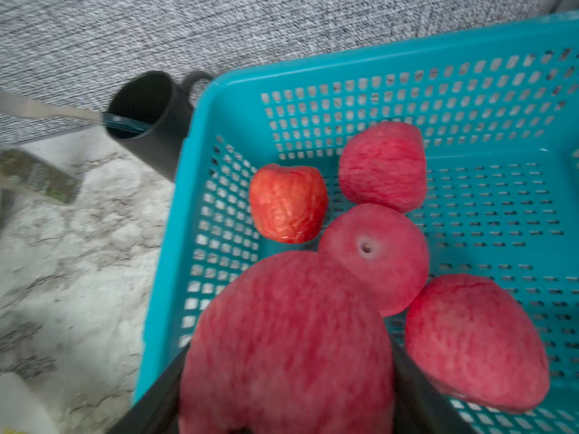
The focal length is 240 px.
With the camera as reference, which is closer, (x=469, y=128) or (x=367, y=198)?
(x=367, y=198)

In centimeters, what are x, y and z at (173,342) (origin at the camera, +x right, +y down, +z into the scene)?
(-7.2, 7.3, 15.4)

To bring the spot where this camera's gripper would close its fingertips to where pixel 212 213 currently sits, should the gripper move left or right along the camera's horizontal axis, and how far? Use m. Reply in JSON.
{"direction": "left", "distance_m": 0.064}

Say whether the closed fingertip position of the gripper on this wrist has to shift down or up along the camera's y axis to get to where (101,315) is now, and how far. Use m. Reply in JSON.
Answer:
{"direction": "down", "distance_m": 0.058}

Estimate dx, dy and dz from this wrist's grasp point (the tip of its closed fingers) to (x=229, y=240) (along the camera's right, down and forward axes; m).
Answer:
(-0.054, -0.029, 0.119)

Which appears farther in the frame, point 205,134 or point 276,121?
point 276,121

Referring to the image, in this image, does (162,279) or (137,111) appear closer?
(162,279)

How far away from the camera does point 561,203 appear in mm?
213

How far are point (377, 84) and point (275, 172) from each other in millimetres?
110

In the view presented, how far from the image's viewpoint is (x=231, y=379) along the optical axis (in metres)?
0.064

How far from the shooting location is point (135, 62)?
0.345 metres

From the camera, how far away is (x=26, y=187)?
30.6cm

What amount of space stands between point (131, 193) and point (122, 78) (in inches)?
6.70

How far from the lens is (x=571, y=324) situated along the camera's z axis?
186 millimetres

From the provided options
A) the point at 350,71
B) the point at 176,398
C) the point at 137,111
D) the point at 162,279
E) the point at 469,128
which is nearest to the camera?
the point at 176,398

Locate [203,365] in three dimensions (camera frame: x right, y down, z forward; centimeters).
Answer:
(-2.4, 3.9, 6.9)

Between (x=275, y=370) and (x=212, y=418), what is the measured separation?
19mm

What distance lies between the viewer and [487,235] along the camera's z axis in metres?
0.218

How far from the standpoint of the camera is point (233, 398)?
0.063 metres

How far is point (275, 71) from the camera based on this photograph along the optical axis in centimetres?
19.7

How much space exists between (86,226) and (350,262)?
1.194 ft

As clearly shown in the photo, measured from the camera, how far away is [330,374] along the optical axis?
0.064 metres

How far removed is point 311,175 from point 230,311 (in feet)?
0.481

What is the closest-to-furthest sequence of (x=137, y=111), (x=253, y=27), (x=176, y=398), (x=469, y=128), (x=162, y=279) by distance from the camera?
(x=176, y=398) < (x=162, y=279) < (x=469, y=128) < (x=137, y=111) < (x=253, y=27)

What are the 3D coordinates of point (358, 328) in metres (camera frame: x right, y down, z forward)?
(0.020, 0.031, 0.072)

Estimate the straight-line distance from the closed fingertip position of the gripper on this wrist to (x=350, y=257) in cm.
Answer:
8.4

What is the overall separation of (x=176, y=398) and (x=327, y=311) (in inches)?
1.98
